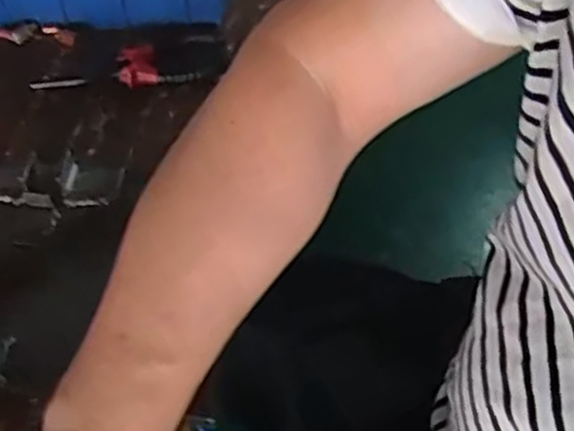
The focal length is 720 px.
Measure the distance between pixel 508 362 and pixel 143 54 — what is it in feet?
1.225

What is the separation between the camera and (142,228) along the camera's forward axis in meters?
0.376

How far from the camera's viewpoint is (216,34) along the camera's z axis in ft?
2.026

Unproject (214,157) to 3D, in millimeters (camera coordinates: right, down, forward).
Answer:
(-38, -30, 370)

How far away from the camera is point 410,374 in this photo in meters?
0.628

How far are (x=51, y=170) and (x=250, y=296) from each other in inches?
8.07

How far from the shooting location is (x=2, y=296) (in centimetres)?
44.9

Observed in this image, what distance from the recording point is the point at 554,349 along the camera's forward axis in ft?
1.120

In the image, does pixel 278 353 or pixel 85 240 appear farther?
pixel 278 353

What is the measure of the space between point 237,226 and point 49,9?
34.7 cm

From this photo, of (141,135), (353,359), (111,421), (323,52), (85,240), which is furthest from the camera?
(353,359)

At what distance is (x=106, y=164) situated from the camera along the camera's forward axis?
1.730 ft

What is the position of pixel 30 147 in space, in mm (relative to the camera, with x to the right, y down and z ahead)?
(-203, -54, 556)

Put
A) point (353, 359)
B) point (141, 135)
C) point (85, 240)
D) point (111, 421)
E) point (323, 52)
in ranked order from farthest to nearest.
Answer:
point (353, 359)
point (141, 135)
point (85, 240)
point (323, 52)
point (111, 421)

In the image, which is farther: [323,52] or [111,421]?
[323,52]

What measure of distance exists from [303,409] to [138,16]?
1.185 ft

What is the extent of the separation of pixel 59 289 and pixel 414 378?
1.047 feet

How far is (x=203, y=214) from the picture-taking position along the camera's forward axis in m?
0.365

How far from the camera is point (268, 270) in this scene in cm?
39.5

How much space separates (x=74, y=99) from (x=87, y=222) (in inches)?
5.20

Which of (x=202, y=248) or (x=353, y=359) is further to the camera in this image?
(x=353, y=359)

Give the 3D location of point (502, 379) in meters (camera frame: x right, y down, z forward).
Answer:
(0.105, 0.081, 0.365)

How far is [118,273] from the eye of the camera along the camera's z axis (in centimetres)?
37.0
